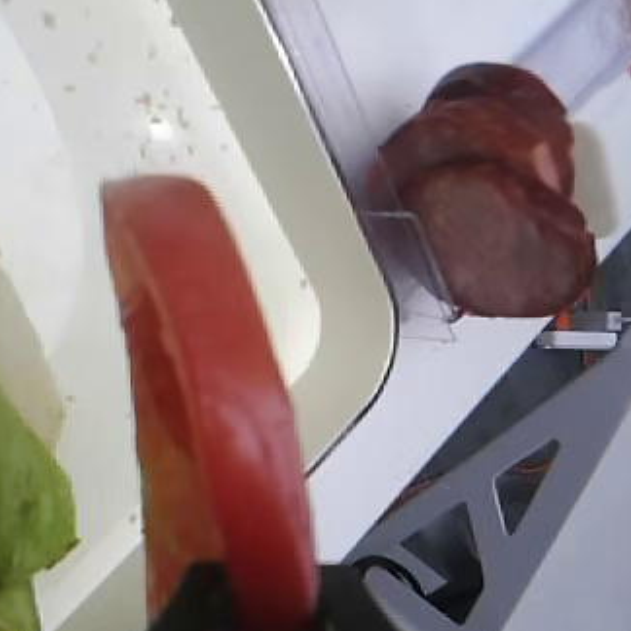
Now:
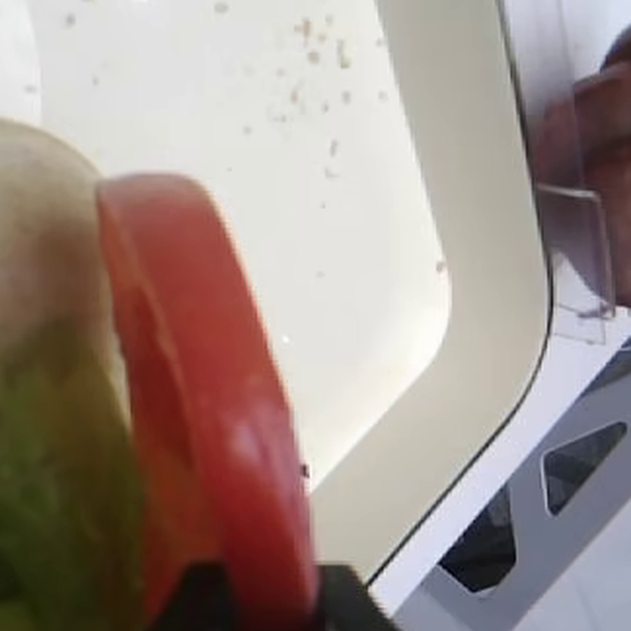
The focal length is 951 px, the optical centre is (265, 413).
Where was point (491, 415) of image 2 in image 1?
[355, 402]
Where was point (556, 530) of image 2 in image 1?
[513, 549]
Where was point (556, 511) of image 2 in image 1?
[511, 531]
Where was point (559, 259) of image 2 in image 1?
[402, 272]
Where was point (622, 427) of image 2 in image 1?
[555, 444]
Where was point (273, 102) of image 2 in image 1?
[124, 155]
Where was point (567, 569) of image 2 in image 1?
[529, 586]
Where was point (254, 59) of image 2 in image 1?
[102, 124]
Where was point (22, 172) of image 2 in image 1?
out of view
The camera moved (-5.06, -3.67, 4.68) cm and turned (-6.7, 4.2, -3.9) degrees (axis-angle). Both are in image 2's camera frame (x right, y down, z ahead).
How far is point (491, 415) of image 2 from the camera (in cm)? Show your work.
Same point in image 1: (355, 402)
Lens distortion: small
Without the rotation = (355, 402) rotated by (6.7, -4.2, 3.9) degrees = (290, 294)
Parallax in x = 290 - 491 = -201 px
Pixels from centre = 290 - 265 = 25 px
Depth = (focal length × move right - pixels from centre × move ahead) / parallax = (951 × (-5.06) - 25 × 4.68) / (-201) = (-4812.06 - 117) / (-201) = -4929.06 / (-201) = 24.5 cm
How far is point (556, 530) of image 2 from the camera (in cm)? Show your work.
Same point in image 1: (513, 549)
Lens distortion: small
Without the rotation = (513, 549) rotated by (6.7, -4.2, 3.9) degrees = (432, 449)
Parallax in x = 432 - 556 = -124 px
Pixels from centre = 432 - 265 = 167 px
Depth = (focal length × move right - pixels from centre × move ahead) / parallax = (951 × (-5.06) - 167 × 4.68) / (-124) = (-4812.06 - 781.56) / (-124) = -5593.62 / (-124) = 45.1 cm
